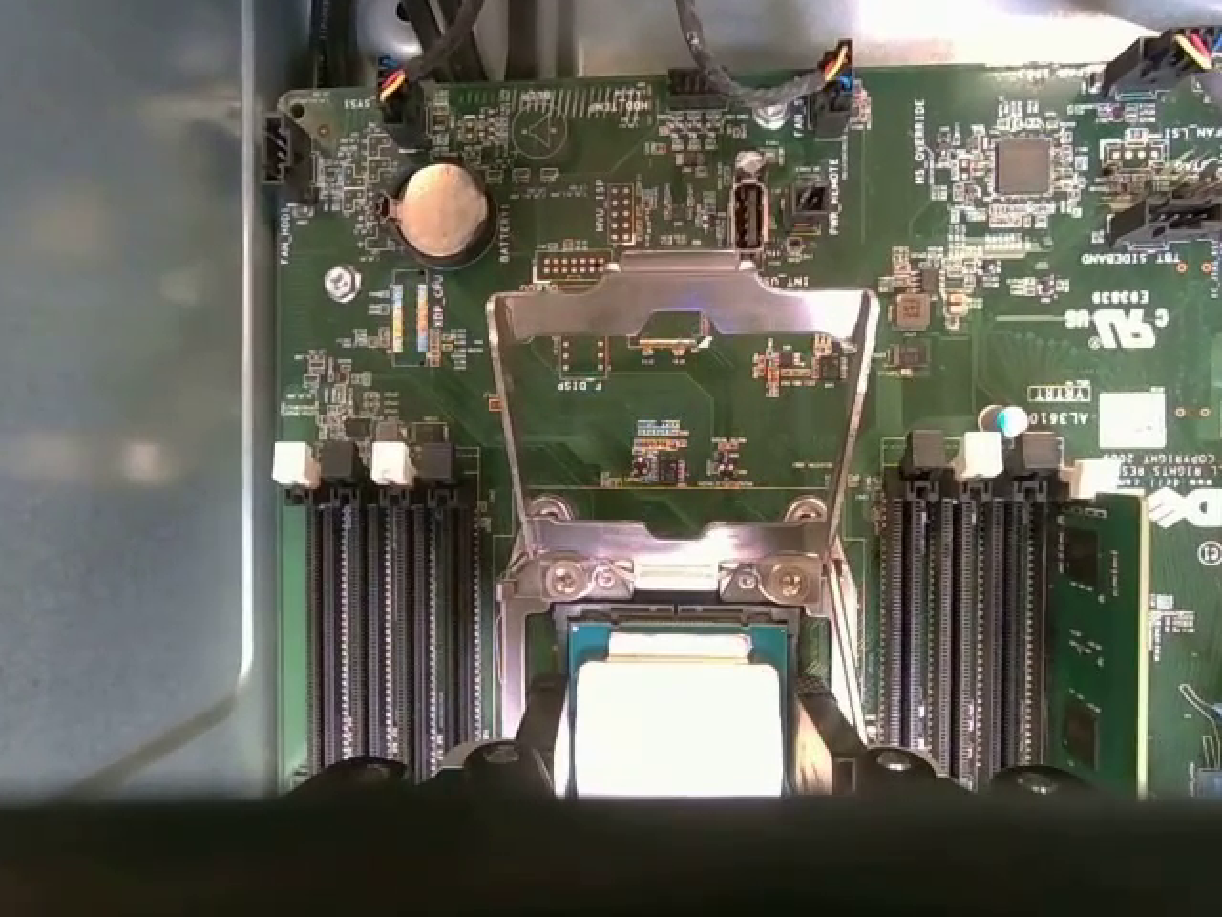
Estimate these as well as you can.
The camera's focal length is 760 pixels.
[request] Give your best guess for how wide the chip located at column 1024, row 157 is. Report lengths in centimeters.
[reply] Approximately 1.1 centimeters
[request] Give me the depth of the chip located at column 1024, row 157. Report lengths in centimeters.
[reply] Approximately 15.6 centimeters
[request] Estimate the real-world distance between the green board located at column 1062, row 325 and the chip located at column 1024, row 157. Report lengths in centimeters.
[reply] Approximately 3.6 centimeters
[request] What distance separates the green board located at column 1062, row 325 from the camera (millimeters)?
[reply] Approximately 156 millimeters
